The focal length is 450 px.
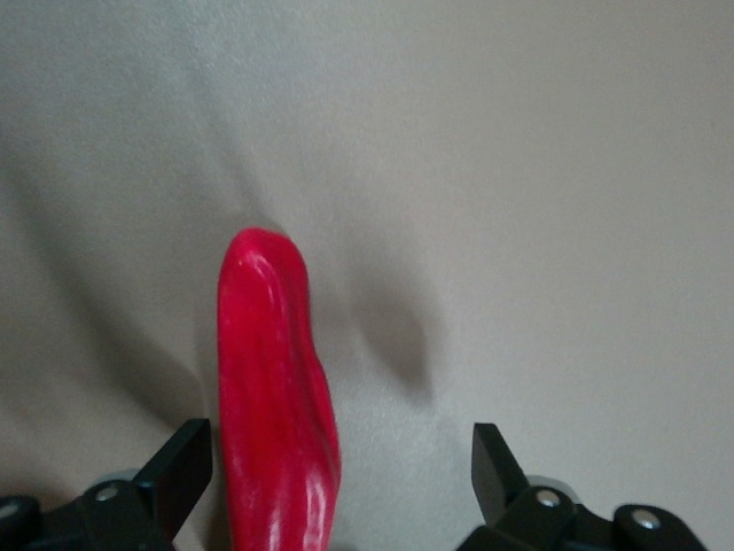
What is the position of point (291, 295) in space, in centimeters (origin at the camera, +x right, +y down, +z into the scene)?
(-2.4, 0.5, 13.5)

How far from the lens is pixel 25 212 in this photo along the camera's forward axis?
0.132 metres

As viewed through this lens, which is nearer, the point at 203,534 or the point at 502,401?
the point at 203,534

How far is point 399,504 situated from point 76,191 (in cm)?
15.7

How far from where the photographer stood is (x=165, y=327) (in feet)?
0.474

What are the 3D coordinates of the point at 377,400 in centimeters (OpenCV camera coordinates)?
(0.3, 4.4, 16.4)

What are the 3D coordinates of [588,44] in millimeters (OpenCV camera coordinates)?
(82, -88, 165)

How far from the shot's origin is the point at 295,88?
14.4cm

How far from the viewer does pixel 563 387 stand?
182 mm

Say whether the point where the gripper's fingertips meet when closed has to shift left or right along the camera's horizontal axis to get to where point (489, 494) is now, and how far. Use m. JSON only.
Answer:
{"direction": "right", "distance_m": 0.045}

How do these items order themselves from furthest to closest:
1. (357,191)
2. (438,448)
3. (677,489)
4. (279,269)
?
(677,489) > (438,448) > (357,191) > (279,269)

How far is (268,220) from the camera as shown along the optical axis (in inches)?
5.81

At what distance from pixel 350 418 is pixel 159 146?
0.112m

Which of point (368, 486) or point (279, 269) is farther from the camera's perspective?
point (368, 486)

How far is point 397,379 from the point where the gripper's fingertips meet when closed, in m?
0.033

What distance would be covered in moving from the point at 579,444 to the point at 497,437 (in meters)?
0.075

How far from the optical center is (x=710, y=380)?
0.655ft

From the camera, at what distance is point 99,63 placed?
0.131 meters

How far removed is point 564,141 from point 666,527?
0.424 feet

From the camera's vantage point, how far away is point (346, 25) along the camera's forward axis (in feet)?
0.476

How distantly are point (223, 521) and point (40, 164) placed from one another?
13.1 cm

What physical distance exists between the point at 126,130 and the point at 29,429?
99 millimetres

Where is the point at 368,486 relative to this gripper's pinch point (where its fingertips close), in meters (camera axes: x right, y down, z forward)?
(0.010, 0.016, 0.004)

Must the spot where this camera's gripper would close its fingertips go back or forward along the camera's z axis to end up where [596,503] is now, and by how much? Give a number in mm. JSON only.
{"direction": "forward", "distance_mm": 30}

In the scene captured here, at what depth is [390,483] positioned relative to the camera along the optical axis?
170 millimetres

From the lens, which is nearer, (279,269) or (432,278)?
(279,269)

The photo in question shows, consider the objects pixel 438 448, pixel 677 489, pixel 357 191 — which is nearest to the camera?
pixel 357 191
